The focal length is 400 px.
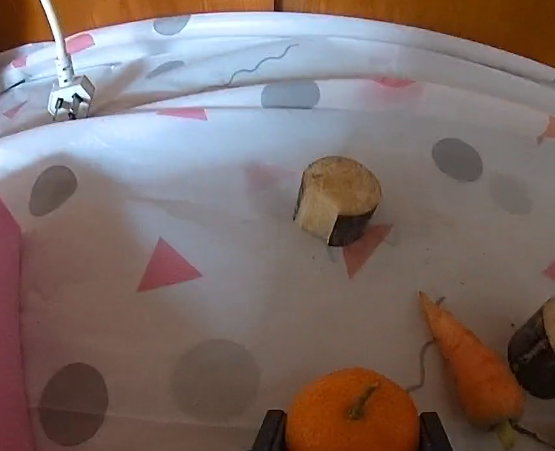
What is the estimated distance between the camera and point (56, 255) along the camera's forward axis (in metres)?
0.165

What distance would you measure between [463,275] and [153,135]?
0.541ft

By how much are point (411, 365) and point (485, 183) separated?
12.0 centimetres

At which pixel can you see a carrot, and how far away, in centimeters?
(470, 365), 11.7 centimeters

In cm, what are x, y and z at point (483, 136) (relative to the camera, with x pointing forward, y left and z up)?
(21.2, -11.8, 5.9)

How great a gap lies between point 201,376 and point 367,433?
64 millimetres

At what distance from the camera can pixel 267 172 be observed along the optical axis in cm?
19.6

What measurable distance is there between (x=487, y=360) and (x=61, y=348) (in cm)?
15.8

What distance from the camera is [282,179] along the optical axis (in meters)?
0.194

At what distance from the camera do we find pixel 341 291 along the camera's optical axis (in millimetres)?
153

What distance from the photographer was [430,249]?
6.62 inches

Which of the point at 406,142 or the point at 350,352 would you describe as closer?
the point at 350,352

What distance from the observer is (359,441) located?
8.6 centimetres

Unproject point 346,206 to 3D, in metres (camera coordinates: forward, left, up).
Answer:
(0.155, -0.027, 0.008)

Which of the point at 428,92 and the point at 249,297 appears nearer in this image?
the point at 249,297

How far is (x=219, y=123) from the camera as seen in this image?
20.2 cm

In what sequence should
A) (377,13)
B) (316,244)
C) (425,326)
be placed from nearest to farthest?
(425,326) < (316,244) < (377,13)

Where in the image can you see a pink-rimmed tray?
[4, 320]

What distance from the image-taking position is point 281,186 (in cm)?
19.1
